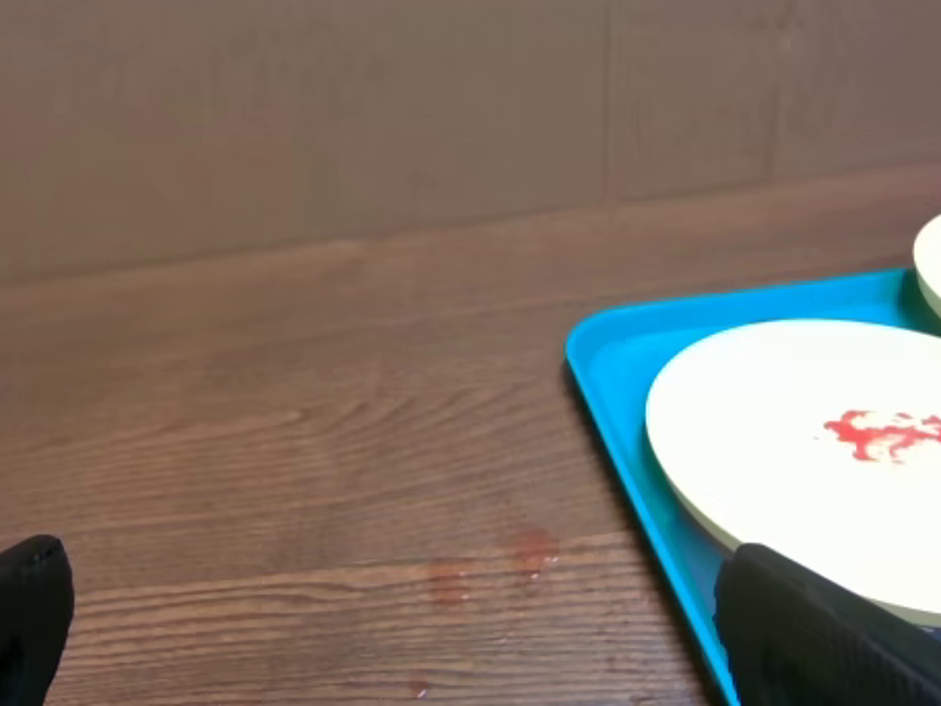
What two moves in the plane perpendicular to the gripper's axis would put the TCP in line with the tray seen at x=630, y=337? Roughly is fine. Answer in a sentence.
Aligning the claw with the tray seen at x=630, y=337 in the gripper's own frame takes 0.15 m to the right and 0.11 m down.

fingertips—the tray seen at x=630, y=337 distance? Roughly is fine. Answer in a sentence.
The fingertips are 0.35 m from the tray.

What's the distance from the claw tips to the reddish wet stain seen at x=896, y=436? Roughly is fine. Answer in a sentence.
I'd put it at 0.32 m.

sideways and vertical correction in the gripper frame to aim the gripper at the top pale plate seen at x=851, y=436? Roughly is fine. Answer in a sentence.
The in-plane displacement from the gripper axis to the top pale plate seen at x=851, y=436 amounts to 0.22 m to the right and 0.11 m down.

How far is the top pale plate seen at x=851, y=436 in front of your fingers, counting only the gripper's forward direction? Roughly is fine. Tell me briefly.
0.20 m along the approach axis.

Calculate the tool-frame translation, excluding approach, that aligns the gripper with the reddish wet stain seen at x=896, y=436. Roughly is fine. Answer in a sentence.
It's 0.24 m to the right and 0.11 m down in the gripper's frame.

